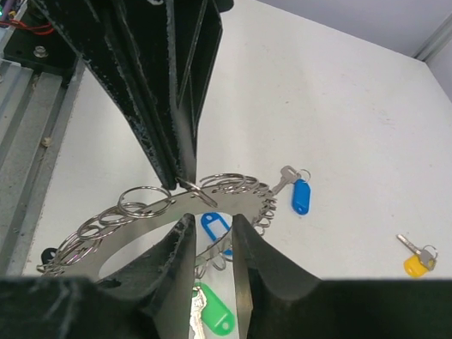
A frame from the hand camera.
A horizontal scan of the image sees the green tag located at 217,317 before the blue-tagged key located at 303,191. At which edge, left or right, does the scan finish? Format: JSON
Answer:
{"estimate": "right"}
If the green tag located at 217,317 stays put and the blue-tagged key located at 303,191 is nudged so they separate, which way is the blue-tagged key located at 303,191 nudged, right or left, as the camera sees it? Format: JSON
Answer:
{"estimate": "right"}
